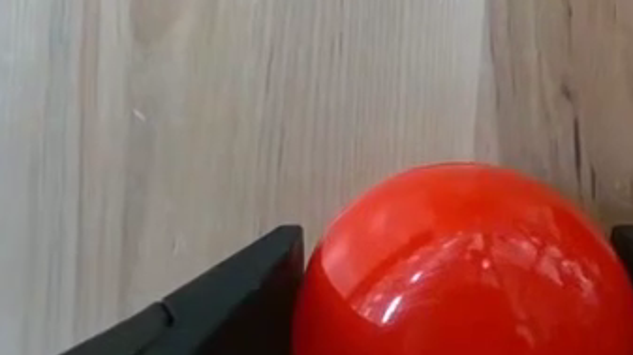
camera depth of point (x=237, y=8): 4.9 in
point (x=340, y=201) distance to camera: 4.9 in
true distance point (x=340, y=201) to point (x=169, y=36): 1.9 in
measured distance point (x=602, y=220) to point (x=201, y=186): 3.2 in
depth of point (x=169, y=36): 5.0 in
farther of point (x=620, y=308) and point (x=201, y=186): point (x=201, y=186)
